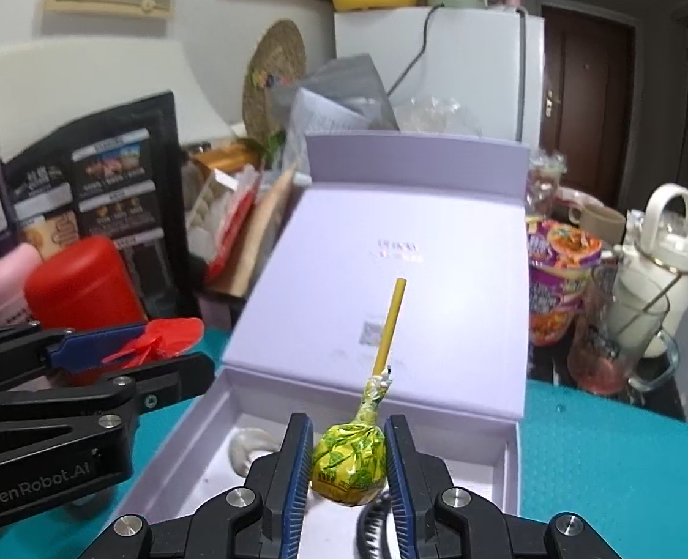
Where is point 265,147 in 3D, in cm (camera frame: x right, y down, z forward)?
(-12.2, -20.9, 55.8)

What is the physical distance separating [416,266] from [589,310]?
6.63 inches

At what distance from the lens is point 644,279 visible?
289 millimetres

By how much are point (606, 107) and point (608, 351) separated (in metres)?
3.621

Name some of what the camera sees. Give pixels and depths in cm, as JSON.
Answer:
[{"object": "noodle cup", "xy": [559, 282], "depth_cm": 32.2}, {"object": "black hair clip", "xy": [378, 551], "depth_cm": 17.7}, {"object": "yellow-green wrapped lollipop", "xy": [347, 462], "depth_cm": 9.8}, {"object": "propeller", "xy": [167, 337], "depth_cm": 15.0}, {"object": "box", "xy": [510, 447], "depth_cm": 21.1}, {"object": "white kettle", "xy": [656, 270], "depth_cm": 28.9}]

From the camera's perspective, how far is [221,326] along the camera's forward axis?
1.276ft

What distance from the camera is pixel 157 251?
0.350 metres

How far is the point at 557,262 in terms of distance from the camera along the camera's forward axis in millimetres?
320

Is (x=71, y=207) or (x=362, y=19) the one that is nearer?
(x=71, y=207)

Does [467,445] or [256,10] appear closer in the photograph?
[467,445]

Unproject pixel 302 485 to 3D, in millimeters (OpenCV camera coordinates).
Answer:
(-11, 52, 85)

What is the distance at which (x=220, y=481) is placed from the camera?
0.241 m

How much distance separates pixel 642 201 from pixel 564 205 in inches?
111.77

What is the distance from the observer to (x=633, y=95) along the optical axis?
7.639 feet

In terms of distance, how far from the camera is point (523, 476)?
0.744 ft

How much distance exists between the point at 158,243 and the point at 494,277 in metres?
0.313

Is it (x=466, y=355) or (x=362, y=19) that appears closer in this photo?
(x=466, y=355)

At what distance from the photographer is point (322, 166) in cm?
38.8
